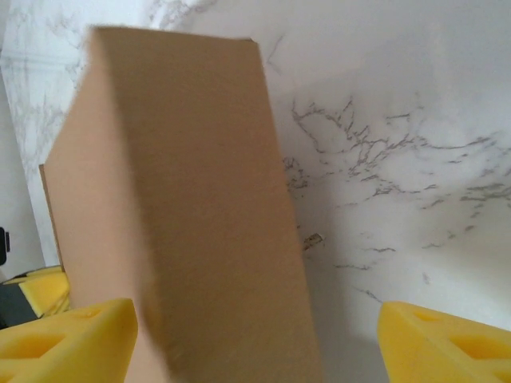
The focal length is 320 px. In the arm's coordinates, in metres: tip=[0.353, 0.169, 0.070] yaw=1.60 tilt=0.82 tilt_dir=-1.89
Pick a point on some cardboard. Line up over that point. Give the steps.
Cardboard: pixel (172, 207)
Spot straight below the gripper: (264, 311)
Offset right in the image ≈ -0.014 m
Offset up in the image ≈ 0.033 m
Image right, in the arm's axes = (cos(yaw), sin(yaw)) = (cos(1.60), sin(1.60)) = (-0.029, 1.000)
Image up, in the arm's axes = (-sin(yaw), cos(yaw)) = (-1.000, -0.029)
Move = offset right · image right + offset up · image up = -0.014 · (-0.029, 1.000) + 0.033 · (-1.000, -0.029) = (-0.033, -0.015) m
Target = tip + move = (0.353, 0.169) + (-0.033, -0.015) = (0.320, 0.154) m
Length of the move = √((-0.033)² + (-0.015)²) = 0.036 m
Lined up before the move (within 0.02 m)? 0.036 ≥ 0.02, so no
